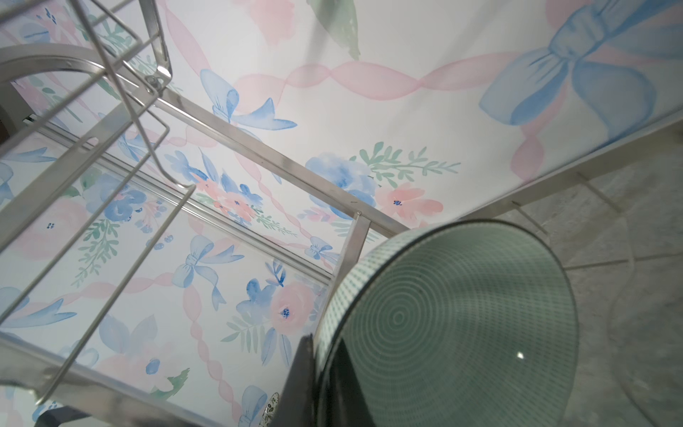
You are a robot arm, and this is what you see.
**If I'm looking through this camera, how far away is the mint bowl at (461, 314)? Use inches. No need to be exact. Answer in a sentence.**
The distance from the camera to the mint bowl at (461, 314) is 5 inches.

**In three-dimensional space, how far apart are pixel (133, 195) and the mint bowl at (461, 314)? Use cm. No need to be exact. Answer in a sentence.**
The straight-line distance between pixel (133, 195) and the mint bowl at (461, 314) is 84 centimeters.

